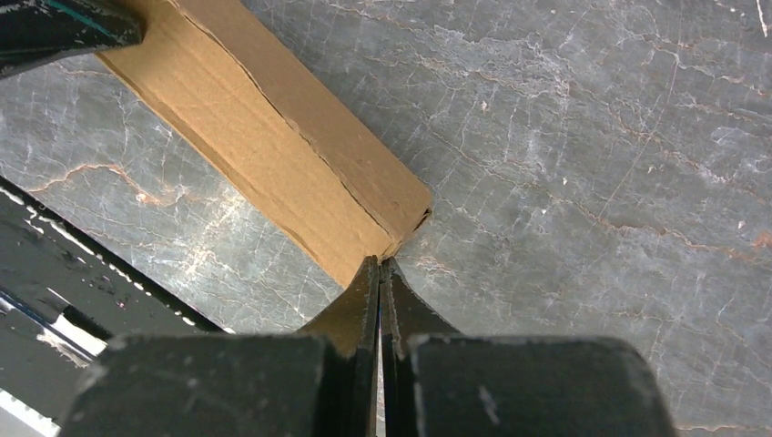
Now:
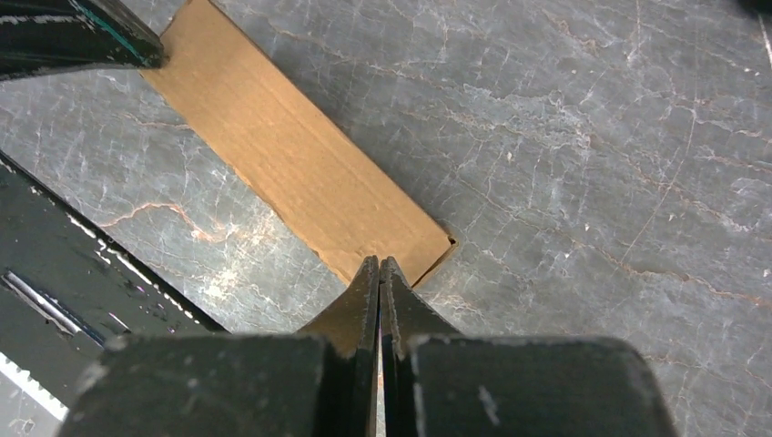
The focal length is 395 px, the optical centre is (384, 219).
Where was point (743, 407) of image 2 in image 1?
[712, 357]
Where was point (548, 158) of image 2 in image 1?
[525, 108]
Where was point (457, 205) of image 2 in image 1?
[429, 159]
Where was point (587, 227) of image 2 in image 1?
[565, 181]
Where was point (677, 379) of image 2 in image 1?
[651, 333]
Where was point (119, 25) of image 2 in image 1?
moved
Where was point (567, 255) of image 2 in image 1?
[544, 211]
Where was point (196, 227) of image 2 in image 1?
[141, 190]
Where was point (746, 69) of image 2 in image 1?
[732, 9]
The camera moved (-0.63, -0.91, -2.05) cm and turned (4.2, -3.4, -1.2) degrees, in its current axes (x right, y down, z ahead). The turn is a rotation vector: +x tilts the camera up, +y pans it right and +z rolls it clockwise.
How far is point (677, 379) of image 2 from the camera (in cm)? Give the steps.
In image 1: (651, 333)
Lens distortion: small
Without the rotation = (651, 333) rotated by (-4.2, 3.4, 1.2) degrees = (691, 377)
Disparity in x = 691 - 677 = 14 px
Pixels from centre = 691 - 384 = 307 px
Depth = (focal length * move right - pixels from centre * move ahead) / disparity = (395 * (-0.63) - 307 * (-2.05)) / 14 = (-248.85 - (-629.35)) / 14 = 380.5 / 14 = 27.2 cm
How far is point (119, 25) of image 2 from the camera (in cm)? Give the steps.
In image 1: it moved, so can't triangulate
Depth ≈ 16.6 cm
